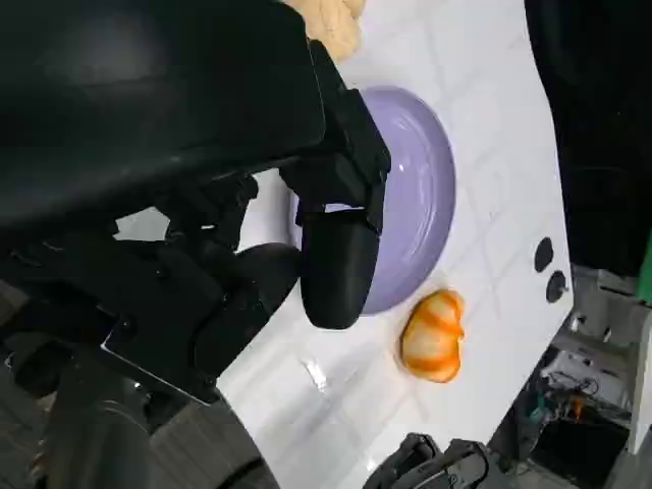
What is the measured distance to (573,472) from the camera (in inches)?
80.14

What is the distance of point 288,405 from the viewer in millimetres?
359

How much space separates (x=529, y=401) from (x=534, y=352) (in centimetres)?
58.2

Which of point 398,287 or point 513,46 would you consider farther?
point 513,46

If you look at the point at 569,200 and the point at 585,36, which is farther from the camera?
the point at 569,200

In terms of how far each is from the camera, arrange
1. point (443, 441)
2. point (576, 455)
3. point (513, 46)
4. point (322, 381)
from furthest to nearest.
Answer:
point (576, 455)
point (443, 441)
point (513, 46)
point (322, 381)

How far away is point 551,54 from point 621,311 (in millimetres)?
2747

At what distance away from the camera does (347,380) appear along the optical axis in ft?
1.313

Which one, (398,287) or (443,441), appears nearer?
(398,287)

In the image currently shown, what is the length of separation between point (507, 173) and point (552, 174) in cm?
13.2

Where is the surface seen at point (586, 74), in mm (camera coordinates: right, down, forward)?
(466, -314, 725)

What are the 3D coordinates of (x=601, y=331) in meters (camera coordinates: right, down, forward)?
(1.784, 0.567, 2.622)

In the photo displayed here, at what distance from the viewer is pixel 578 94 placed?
75.0 cm

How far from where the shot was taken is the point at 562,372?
209.6 cm

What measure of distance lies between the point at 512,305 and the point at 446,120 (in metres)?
0.316

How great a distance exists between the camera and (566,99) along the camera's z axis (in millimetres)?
772

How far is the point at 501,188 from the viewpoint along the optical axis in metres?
0.513

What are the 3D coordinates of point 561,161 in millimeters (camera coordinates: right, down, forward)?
(493, -182, 852)

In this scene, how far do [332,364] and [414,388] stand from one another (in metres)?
0.144

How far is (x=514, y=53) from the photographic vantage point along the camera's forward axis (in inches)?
18.87

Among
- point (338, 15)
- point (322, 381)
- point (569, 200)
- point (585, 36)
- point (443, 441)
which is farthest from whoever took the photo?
point (569, 200)

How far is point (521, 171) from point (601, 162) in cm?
38.9

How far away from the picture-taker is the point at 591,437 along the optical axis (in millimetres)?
2064
